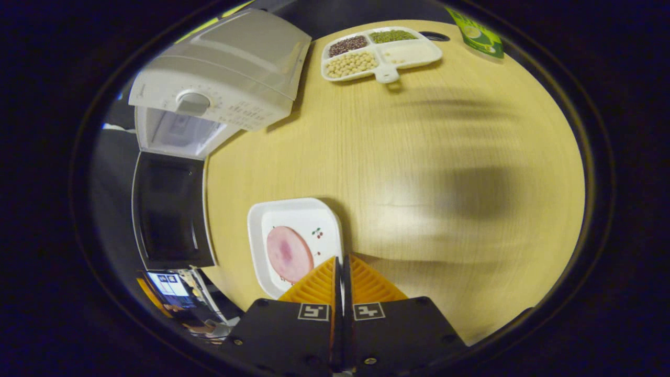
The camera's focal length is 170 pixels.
With the spot at pixel <316, 153> set to zero depth, the spot at pixel <192, 197> sits at 16 cm.
Measured in 3D, the distance from the spot at pixel <278, 155> to the spot at pixel <316, 153> is 7 cm.
Straight-line distance, the spot at pixel <469, 219> to the spot at pixel <299, 303>: 14 cm.
In terms of distance to the camera, between the spot at pixel <299, 303> and the spot at pixel <469, 219> the larger belongs to the spot at pixel <469, 219>.
The distance from the camera to the spot at pixel <351, 79> comes out to 16 cm.
In camera coordinates, the spot at pixel <274, 169> has a depth of 22 cm.
The spot at pixel <278, 155> sits 22 cm from the camera.
